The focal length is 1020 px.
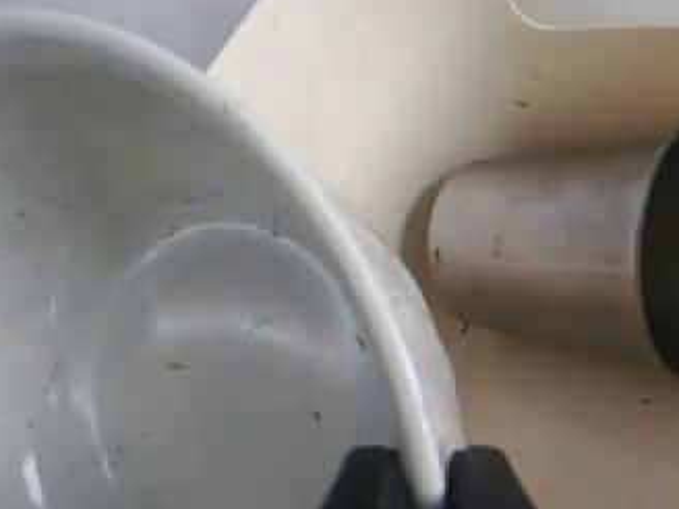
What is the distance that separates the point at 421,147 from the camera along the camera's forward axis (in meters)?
0.33

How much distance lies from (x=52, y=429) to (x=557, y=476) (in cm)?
18.4

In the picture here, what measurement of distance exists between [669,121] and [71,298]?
208 millimetres

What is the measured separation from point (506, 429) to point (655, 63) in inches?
4.93

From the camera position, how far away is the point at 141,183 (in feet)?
0.53

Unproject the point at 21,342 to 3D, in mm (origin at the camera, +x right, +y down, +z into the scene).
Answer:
(-51, 14, 171)

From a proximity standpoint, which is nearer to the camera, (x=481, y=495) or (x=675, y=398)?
(x=481, y=495)

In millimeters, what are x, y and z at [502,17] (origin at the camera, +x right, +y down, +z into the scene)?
(50, -72, 308)

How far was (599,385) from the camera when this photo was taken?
1.064 feet

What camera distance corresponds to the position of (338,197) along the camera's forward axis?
305 mm

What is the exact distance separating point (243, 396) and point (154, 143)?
0.04m

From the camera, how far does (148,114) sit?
0.487 ft

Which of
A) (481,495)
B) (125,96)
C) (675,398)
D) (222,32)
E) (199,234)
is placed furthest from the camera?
(222,32)

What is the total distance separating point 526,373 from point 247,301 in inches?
7.65

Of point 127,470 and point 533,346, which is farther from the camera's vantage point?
point 533,346

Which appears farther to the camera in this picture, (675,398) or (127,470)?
(675,398)

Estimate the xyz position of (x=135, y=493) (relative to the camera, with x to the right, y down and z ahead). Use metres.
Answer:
(-0.033, 0.039, 0.171)

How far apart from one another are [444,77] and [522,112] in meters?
0.03

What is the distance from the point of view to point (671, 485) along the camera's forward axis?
0.29m

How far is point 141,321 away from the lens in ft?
0.56

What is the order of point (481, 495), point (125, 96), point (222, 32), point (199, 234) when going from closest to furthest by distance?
1. point (481, 495)
2. point (125, 96)
3. point (199, 234)
4. point (222, 32)

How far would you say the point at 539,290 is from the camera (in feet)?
0.99

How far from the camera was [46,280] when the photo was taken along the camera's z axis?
0.17 metres
